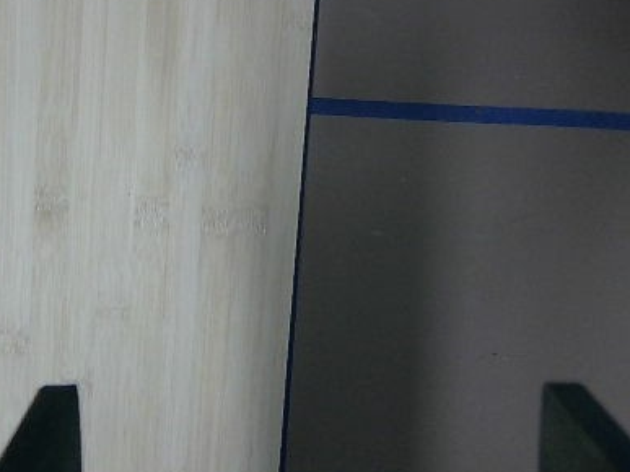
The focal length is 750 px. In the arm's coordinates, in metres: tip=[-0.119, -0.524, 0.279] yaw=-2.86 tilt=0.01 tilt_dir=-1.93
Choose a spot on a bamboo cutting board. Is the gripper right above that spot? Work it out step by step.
Bamboo cutting board: pixel (87, 199)
Where the gripper would land: (266, 187)
Error right in the image ≈ -0.102 m
Error up in the image ≈ -0.004 m
Image right, in the arm's axes = (cos(yaw), sin(yaw)) = (cos(-2.86), sin(-2.86)) = (-0.961, -0.278)
Image up, in the arm's axes = (-sin(yaw), cos(yaw)) = (0.278, -0.961)
Move = error right × image right + error up × image up = -0.102 × (-0.961, -0.278) + (-0.004) × (0.278, -0.961) = (0.097, 0.032) m
Target = tip + move = (-0.119, -0.524) + (0.097, 0.032) = (-0.022, -0.492) m
Distance to move = √(0.097² + 0.032²) = 0.102 m
Lined up (within 0.02 m)? 0.102 ≥ 0.02, so no
